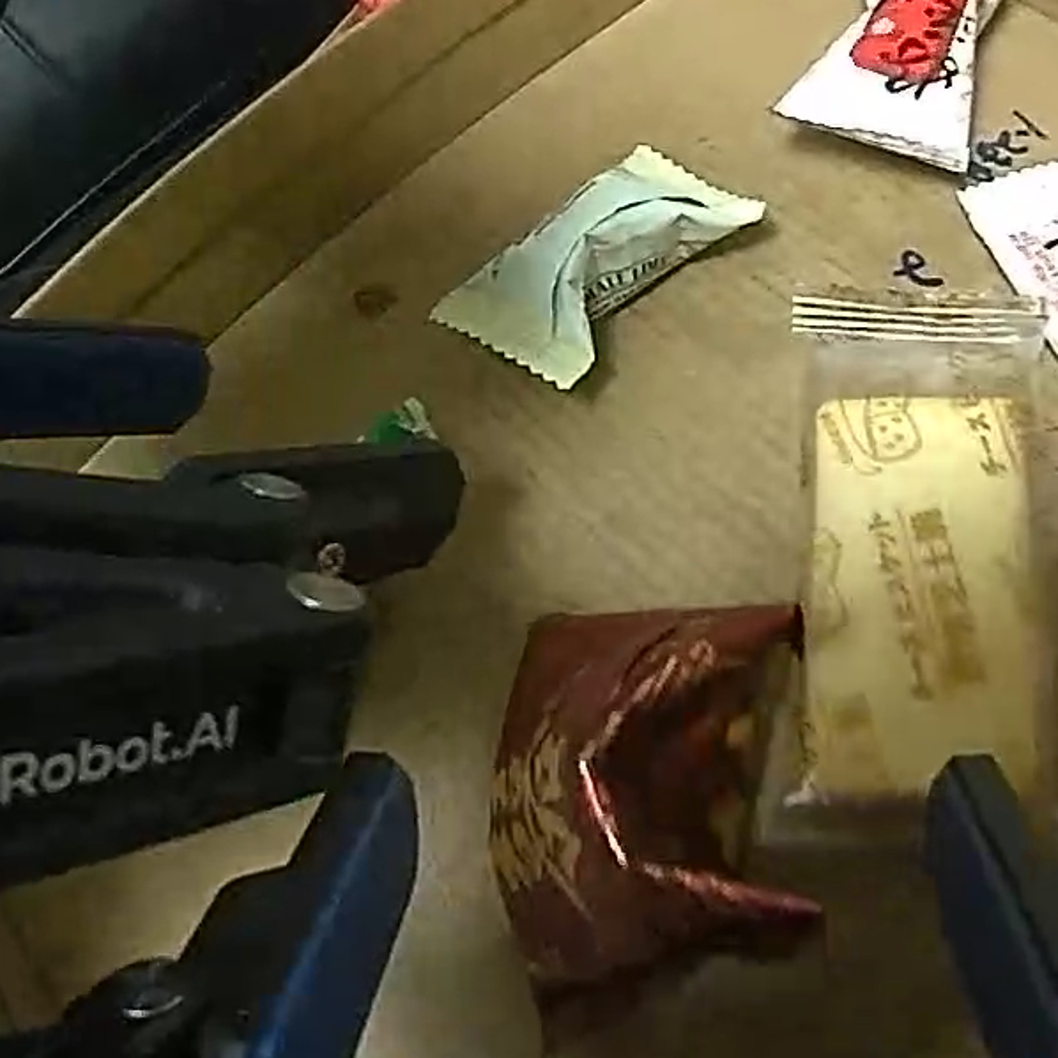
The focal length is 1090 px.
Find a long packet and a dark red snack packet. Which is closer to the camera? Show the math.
Long packet: at (894, 82), depth ≈ 19.1 cm
Dark red snack packet: at (639, 720), depth ≈ 12.7 cm
Comparison: 12.7 < 19.1
Closer to the camera: dark red snack packet
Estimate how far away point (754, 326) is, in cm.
19.0
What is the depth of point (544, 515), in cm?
18.0
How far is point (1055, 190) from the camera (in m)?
0.186
